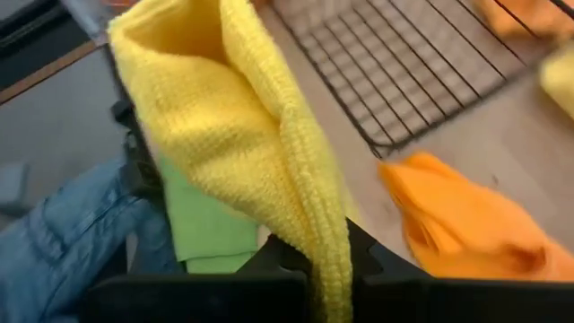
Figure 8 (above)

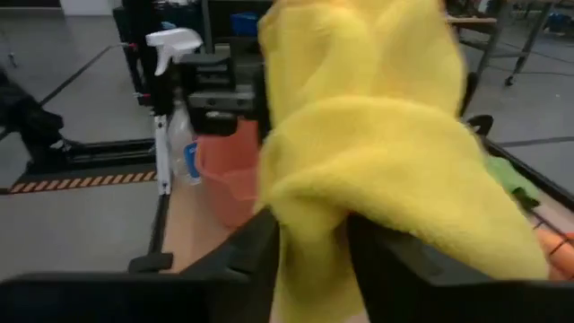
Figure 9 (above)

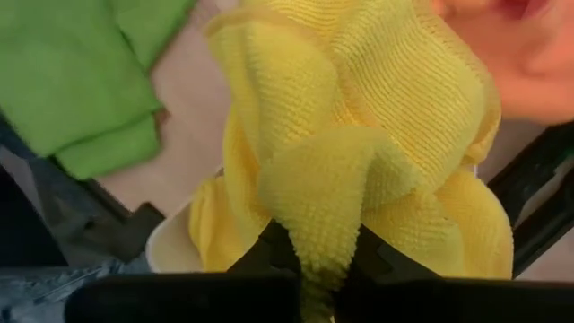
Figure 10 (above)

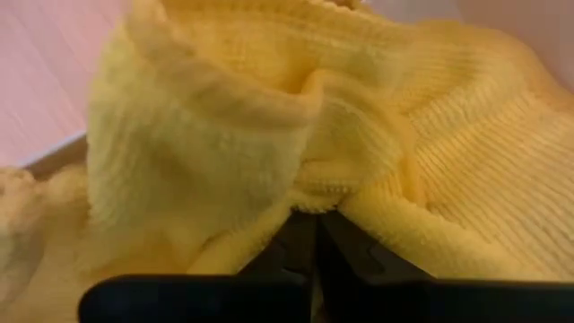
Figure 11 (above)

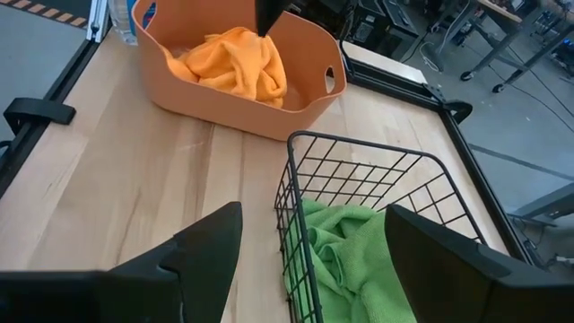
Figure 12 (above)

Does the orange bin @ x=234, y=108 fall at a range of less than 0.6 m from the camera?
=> Yes.
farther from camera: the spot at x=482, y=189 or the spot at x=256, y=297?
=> The spot at x=482, y=189.
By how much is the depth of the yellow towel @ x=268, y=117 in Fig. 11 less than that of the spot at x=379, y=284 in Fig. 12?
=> 0.206 m.
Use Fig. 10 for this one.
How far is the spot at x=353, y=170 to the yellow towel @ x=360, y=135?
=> 0.011 m.
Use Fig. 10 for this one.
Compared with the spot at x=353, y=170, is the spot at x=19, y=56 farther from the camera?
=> Yes.
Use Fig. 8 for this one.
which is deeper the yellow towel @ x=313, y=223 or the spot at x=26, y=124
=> The spot at x=26, y=124.
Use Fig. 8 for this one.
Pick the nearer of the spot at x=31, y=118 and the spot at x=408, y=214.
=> The spot at x=408, y=214.
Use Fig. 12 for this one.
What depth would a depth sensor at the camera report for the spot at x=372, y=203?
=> 0.454 m.
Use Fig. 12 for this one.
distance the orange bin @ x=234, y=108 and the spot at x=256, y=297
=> 0.231 m.
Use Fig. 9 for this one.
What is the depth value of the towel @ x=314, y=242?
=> 0.093 m.
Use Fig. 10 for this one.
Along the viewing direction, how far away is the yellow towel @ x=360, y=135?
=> 0.081 m.
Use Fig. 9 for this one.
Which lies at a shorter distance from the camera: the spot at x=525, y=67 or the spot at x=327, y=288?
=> The spot at x=327, y=288.
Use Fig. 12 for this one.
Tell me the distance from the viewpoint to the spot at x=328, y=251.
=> 0.327 m.
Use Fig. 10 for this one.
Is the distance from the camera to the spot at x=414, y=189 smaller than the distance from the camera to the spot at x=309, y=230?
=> No.
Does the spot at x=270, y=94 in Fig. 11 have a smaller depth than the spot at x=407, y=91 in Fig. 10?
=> Yes.
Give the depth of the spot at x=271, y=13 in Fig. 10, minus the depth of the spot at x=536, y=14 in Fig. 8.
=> -0.253 m.
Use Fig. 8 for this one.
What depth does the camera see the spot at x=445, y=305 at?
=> 0.035 m.
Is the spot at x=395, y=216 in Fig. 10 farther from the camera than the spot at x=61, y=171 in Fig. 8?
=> No.
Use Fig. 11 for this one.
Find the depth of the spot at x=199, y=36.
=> 0.086 m.
